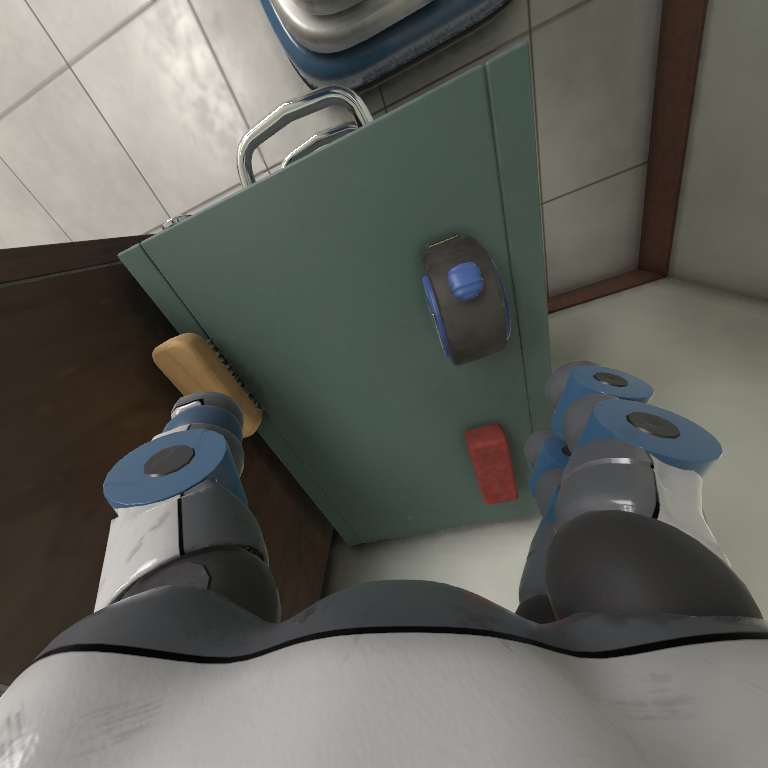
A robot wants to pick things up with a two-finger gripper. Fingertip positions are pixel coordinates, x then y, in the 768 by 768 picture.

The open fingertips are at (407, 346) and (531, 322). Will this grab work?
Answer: Yes

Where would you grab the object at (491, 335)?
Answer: [[413, 317], [514, 282]]

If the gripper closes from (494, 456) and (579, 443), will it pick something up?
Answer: No

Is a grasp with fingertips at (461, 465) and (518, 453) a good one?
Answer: Yes

